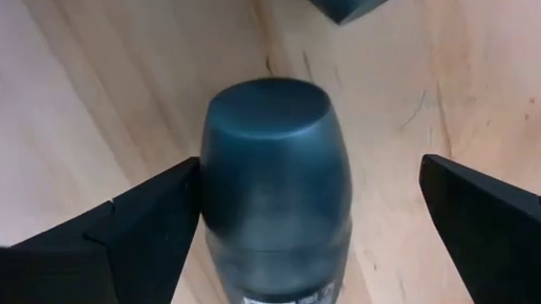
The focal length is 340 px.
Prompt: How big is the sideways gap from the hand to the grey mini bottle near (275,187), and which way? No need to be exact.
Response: Left 14 millimeters

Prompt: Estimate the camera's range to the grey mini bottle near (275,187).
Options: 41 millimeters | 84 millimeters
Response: 84 millimeters

